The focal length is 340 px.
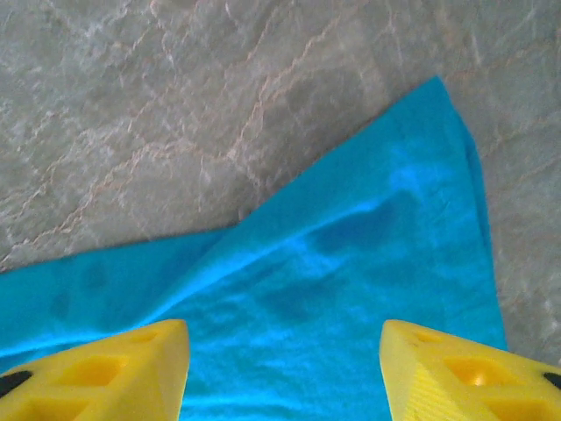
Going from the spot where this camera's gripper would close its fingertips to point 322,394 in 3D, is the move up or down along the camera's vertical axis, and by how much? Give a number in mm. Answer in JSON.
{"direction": "down", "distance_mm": 52}

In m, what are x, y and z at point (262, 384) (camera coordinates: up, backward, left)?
(-0.084, -0.161, 0.010)

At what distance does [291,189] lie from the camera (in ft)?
0.428

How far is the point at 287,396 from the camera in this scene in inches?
6.38

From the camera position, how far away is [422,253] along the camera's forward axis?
134 millimetres

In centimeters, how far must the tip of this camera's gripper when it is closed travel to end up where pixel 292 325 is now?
5.9

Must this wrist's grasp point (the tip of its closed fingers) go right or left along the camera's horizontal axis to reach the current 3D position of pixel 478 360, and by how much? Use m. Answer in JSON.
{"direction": "right", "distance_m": 0.040}

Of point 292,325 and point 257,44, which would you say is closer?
point 257,44

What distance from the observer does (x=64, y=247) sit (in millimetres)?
156

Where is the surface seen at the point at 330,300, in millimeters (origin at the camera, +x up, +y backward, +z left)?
(-39, -144, -19)

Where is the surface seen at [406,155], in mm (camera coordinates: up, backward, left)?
(19, -122, -44)

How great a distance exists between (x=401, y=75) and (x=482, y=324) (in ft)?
0.345

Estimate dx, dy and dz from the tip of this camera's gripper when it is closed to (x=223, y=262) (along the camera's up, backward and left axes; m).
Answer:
(0.014, -0.038, 0.024)

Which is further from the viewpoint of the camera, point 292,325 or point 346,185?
point 292,325

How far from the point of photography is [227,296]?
0.150 metres

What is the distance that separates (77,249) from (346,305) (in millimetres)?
123

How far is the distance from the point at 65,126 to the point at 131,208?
0.138 ft

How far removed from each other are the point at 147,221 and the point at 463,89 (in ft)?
0.439

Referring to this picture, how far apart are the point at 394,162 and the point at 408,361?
71 millimetres

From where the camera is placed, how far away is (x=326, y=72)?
0.404ft

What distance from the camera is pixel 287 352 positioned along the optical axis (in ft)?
0.507

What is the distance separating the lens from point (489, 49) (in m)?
0.115

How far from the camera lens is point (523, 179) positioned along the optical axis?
127mm

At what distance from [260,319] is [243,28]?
0.117 metres

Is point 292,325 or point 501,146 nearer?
point 501,146
